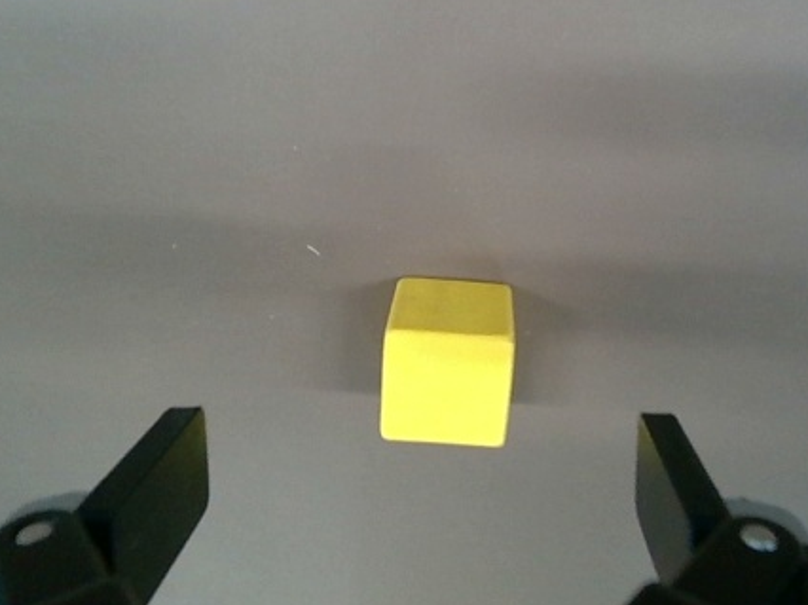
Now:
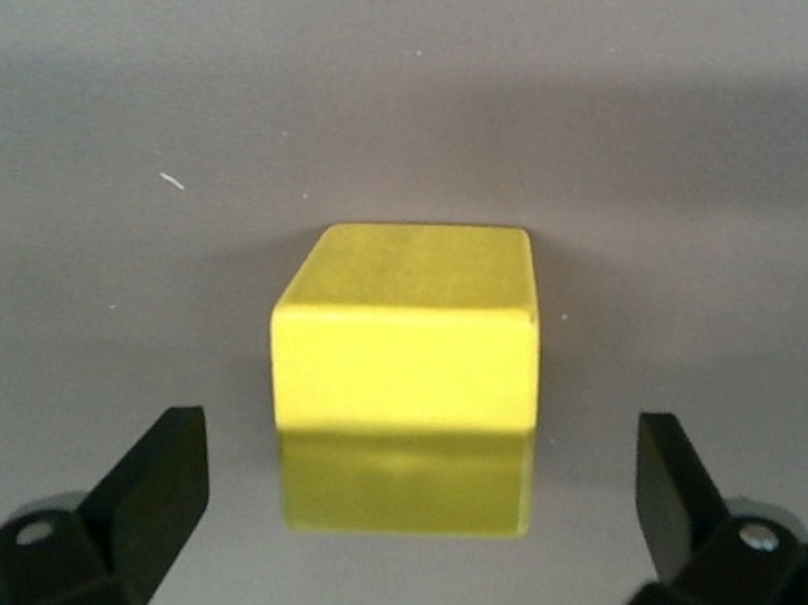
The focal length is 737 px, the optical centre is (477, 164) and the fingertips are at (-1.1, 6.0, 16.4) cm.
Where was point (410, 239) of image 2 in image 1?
[447, 290]
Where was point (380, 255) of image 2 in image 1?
[432, 300]
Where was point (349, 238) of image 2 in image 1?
[414, 288]
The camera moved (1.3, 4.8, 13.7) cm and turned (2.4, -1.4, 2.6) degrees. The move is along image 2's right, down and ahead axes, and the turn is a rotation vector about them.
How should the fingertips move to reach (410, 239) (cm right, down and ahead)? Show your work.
Same point in image 1: (447, 290)
Lens distortion: small
Corrected for the turn = (447, 290) rotated by (-2.4, 1.4, -2.6) degrees = (471, 323)
Parallax in y = 323 - 239 = 84 px
Pixels from centre = 323 - 164 = 159 px
Depth = (focal length · move down - pixels from centre · move ahead) / parallax = (737 · 4.8 - 159 · 13.7) / 84 = (3537.6 - 2178.3) / 84 = 1359.3 / 84 = 16.2 cm
Right of the camera = (x - centre x) · depth / focal length = (410 - 477) · 16.2 / 737 = -1.5 cm
Down from the camera = (y - centre y) · depth / focal length = (239 - 164) · 16.2 / 737 = 1.6 cm
Offset = (right, down, depth) - fingertips = (-1.5, 1.6, 16.2) - (-1.1, 6.0, 16.4) = (-0.4, -4.4, -0.2) cm
Between the fingers? no
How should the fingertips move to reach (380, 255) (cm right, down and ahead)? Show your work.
Same point in image 1: (432, 300)
Lens distortion: small
Corrected for the turn = (432, 300) rotated by (-2.4, 1.4, -2.6) degrees = (457, 334)
Parallax in y = 334 - 255 = 79 px
Pixels from centre = 334 - 164 = 170 px
Depth = (focal length · move down - pixels from centre · move ahead) / parallax = (737 · 4.8 - 170 · 13.7) / 79 = (3537.6 - 2329) / 79 = 1208.6 / 79 = 15.3 cm
Right of the camera = (x - centre x) · depth / focal length = (380 - 477) · 15.3 / 737 = -2.0 cm
Down from the camera = (y - centre y) · depth / focal length = (255 - 164) · 15.3 / 737 = 1.9 cm
Offset = (right, down, depth) - fingertips = (-2.0, 1.9, 15.3) - (-1.1, 6.0, 16.4) = (-0.9, -4.1, -1.1) cm
Between the fingers? no
